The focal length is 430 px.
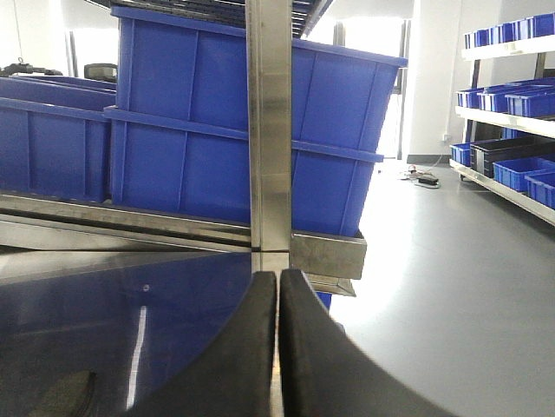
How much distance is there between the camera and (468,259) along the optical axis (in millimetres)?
2566

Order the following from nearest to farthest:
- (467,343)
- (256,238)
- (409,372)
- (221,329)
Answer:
1. (221,329)
2. (256,238)
3. (409,372)
4. (467,343)

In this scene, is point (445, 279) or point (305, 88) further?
point (445, 279)

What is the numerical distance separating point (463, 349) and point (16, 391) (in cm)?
175.3

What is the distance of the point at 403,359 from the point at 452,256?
1.11 metres

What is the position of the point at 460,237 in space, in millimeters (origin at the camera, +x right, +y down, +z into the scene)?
(1226, 282, 2884)

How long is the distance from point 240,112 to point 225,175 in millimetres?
111

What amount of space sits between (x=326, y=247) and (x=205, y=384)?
2.161 ft

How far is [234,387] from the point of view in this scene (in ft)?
0.22

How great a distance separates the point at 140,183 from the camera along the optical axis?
0.74m

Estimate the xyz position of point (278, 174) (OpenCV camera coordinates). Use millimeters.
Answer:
(3, -31, 631)

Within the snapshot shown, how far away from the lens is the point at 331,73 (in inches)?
26.80

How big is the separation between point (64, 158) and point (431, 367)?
4.864ft

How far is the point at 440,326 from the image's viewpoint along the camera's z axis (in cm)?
190.4

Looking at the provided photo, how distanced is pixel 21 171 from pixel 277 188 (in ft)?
1.58

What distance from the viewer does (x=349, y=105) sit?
69.7 centimetres

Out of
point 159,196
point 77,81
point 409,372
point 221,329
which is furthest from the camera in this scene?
point 409,372

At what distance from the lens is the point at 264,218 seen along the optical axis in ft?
2.14

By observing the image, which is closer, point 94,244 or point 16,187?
point 94,244

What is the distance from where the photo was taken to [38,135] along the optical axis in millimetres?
756

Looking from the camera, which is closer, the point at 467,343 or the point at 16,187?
the point at 16,187

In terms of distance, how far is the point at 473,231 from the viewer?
9.779 ft

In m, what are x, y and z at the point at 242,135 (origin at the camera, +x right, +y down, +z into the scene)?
(-0.056, -0.098, 0.697)
